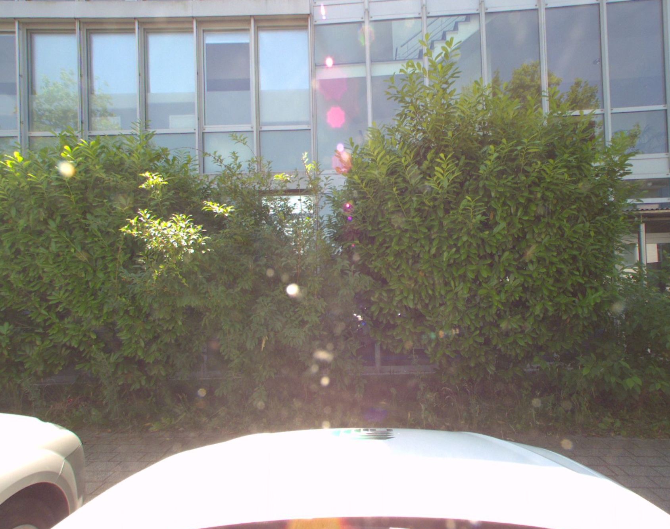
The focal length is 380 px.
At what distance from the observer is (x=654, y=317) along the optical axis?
3617 mm

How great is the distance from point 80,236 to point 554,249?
4827mm

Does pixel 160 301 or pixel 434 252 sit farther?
pixel 160 301

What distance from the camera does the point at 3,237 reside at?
4.08 metres

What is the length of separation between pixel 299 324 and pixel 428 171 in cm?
199

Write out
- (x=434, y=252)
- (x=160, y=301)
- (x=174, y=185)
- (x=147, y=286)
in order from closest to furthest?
(x=147, y=286) → (x=434, y=252) → (x=160, y=301) → (x=174, y=185)

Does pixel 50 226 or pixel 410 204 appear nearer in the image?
pixel 410 204

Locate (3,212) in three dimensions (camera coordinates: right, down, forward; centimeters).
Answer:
(-329, -50, 407)

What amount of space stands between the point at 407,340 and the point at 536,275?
1428mm

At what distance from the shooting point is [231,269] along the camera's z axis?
12.3 feet

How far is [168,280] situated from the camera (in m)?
3.47

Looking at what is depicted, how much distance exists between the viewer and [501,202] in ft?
11.9

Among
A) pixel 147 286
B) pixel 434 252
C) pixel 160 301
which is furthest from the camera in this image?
pixel 160 301

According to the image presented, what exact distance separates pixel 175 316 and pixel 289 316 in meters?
1.39

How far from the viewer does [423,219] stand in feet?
12.6

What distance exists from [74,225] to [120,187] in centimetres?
61

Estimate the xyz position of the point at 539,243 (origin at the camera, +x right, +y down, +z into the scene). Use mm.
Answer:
(1997, -202, 3640)

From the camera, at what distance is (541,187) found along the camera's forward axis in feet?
12.0

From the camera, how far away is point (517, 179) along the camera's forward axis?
362cm

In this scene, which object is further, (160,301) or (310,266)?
(160,301)

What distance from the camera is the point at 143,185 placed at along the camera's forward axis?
4.42 m

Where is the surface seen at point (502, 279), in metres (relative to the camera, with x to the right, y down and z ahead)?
(1.68, 0.15, 3.73)

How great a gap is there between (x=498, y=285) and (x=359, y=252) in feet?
4.78
